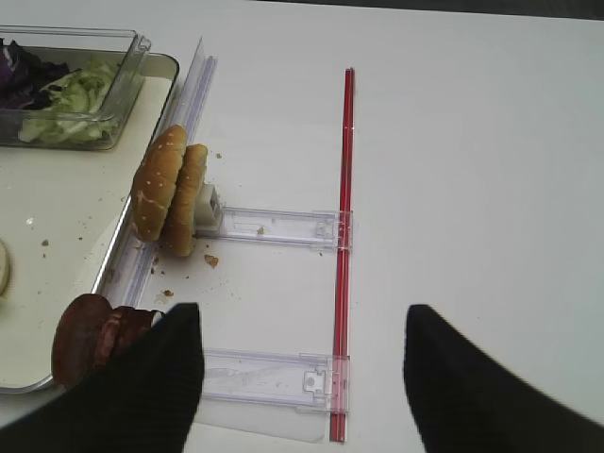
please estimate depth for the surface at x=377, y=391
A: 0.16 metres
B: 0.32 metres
B: 0.32 metres
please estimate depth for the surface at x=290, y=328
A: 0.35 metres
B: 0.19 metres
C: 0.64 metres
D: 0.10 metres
A: 0.35 metres
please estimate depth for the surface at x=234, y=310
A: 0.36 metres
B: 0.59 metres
A: 0.36 metres
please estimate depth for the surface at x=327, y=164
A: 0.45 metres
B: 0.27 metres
A: 0.45 metres
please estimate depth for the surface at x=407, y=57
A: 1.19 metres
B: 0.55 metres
B: 0.55 metres
